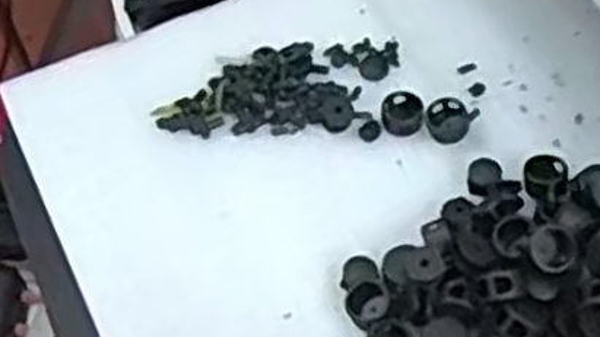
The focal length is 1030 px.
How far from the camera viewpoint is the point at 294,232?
1.293 ft

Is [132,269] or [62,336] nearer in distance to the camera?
[132,269]

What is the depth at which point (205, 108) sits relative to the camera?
1.403 ft

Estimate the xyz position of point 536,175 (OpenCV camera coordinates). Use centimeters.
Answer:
(9.0, 0.3, 39.0)

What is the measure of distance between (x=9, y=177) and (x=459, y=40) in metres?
0.567

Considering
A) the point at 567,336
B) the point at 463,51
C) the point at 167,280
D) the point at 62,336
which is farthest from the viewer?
the point at 62,336

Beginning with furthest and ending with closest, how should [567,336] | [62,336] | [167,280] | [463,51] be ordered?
1. [62,336]
2. [463,51]
3. [167,280]
4. [567,336]

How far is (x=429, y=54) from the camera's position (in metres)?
0.439

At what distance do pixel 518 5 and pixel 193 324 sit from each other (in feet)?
0.667

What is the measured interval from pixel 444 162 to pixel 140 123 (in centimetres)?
12.5

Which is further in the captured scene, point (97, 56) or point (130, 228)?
point (97, 56)

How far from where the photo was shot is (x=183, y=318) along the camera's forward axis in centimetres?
37.5

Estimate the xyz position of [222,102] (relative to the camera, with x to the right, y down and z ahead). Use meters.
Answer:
(-0.032, -0.027, 0.428)

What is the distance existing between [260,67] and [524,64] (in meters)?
0.113

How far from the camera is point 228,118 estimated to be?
42.5 cm

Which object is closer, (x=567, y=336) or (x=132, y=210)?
(x=567, y=336)

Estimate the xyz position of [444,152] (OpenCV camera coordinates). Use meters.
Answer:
(0.058, -0.006, 0.410)

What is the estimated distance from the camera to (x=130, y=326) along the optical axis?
373mm

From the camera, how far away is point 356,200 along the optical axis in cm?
40.1

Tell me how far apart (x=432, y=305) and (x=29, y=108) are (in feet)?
0.634

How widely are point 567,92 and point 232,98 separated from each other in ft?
0.458

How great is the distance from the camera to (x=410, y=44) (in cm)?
44.3

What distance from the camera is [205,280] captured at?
1.256 feet
